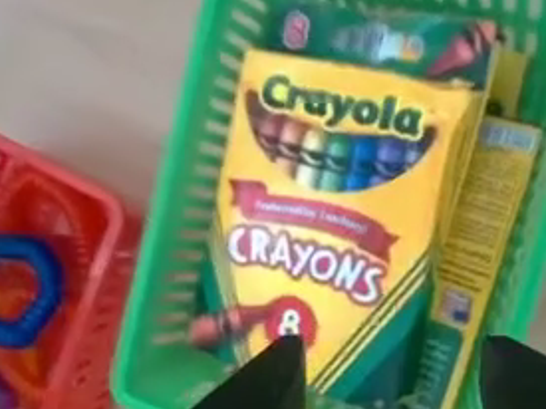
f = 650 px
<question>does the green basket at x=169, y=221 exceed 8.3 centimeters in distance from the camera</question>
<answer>Yep.</answer>
